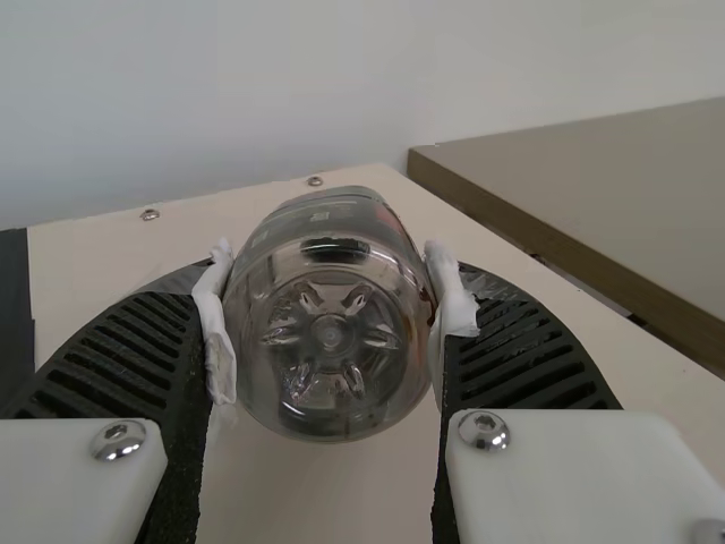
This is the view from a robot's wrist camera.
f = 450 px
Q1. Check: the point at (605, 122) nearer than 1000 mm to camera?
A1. Yes.

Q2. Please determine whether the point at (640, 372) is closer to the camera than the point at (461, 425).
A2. No.

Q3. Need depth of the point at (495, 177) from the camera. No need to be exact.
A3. 444 mm.

